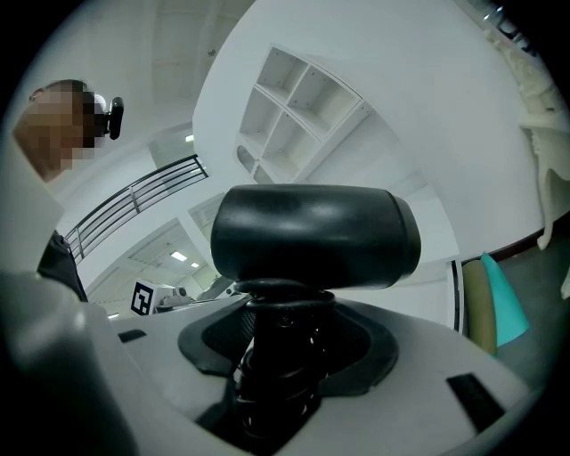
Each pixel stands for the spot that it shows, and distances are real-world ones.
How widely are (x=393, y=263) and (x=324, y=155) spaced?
0.912 m

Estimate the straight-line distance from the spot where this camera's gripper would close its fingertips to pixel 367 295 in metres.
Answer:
0.554

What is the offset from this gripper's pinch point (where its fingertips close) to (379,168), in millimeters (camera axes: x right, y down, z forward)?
(574, -410, 569)

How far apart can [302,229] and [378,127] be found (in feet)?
2.925

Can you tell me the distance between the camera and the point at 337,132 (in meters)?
0.552

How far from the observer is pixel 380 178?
70.1 centimetres

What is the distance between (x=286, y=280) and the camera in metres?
0.075

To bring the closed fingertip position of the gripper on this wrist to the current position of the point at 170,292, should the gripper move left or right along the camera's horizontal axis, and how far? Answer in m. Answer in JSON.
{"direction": "left", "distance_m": 0.206}

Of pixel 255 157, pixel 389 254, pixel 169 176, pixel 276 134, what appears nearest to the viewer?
pixel 389 254

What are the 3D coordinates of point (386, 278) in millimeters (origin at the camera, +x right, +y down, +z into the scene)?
(60, 30, 66)

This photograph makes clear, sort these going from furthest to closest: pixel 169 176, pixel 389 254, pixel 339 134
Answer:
pixel 169 176 → pixel 339 134 → pixel 389 254

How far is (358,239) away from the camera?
6.7cm

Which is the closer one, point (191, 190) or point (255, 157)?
point (255, 157)

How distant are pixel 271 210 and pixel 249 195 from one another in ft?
0.062

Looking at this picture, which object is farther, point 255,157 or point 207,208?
point 207,208

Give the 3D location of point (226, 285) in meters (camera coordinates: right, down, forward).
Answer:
(-0.576, 0.562, 1.192)

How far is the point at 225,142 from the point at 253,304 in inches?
83.80

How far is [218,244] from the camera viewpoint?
0.075 m

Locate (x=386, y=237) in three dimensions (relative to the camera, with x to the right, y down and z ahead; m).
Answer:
(0.056, 0.005, 0.065)

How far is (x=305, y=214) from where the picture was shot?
0.074 meters

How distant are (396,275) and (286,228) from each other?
0.238 ft

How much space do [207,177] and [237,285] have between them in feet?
9.885

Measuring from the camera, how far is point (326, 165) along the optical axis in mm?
910

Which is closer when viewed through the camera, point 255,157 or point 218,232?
point 218,232

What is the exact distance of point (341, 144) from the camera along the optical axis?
2.472 ft

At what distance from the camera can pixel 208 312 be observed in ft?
0.215

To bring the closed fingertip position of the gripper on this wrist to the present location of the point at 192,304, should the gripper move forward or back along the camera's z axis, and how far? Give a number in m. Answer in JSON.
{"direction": "forward", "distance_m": 0.104}
